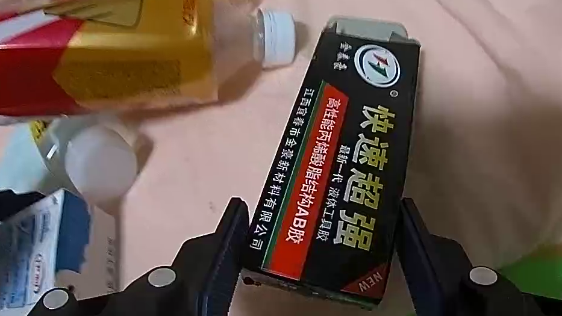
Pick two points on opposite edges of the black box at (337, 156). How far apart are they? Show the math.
Real size: about 4.4 cm
Edges: (278, 145), (406, 170)
Apparent size = sqrt((406 - 278)^2 + (170 - 145)^2) = 130 px
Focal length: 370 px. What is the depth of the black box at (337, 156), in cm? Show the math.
Depth = focal length * real size / apparent size = 370 * 4.4 / 130 = 12.5 cm
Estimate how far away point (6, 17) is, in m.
0.129
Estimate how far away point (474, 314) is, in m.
0.067
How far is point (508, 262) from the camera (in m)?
0.123
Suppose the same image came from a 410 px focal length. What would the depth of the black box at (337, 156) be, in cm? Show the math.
Depth = focal length * real size / apparent size = 410 * 4.4 / 130 = 13.9 cm
